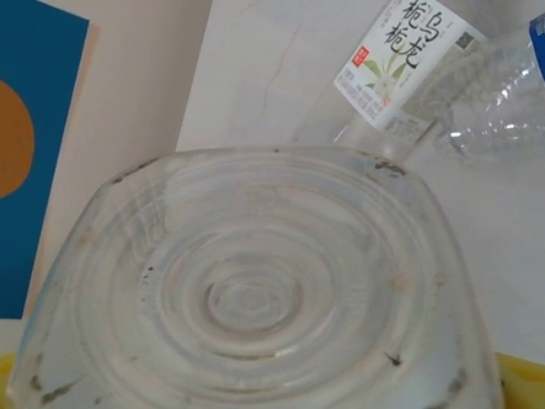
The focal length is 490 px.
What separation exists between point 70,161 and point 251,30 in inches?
11.80

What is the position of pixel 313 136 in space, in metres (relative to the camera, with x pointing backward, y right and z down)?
(-0.428, 0.036, -0.060)

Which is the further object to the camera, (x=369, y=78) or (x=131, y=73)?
(x=131, y=73)

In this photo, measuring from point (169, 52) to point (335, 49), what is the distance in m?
0.350

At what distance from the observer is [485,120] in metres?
0.253

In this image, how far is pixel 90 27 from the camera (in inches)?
24.61

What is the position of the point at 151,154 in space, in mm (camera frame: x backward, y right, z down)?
(-703, -177, -73)

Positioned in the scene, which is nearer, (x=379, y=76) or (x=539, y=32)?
(x=539, y=32)

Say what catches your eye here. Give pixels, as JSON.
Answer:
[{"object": "clear bottle", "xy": [255, 307]}]

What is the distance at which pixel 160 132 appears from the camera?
706 mm

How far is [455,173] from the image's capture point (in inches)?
12.32

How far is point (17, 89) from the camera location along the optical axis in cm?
58.6

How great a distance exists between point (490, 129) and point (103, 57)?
54.1 cm

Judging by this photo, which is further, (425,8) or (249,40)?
(249,40)

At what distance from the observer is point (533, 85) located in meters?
0.239

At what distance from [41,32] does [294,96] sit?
14.05 inches

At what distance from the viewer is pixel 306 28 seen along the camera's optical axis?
0.463 m

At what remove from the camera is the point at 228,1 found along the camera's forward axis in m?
0.600
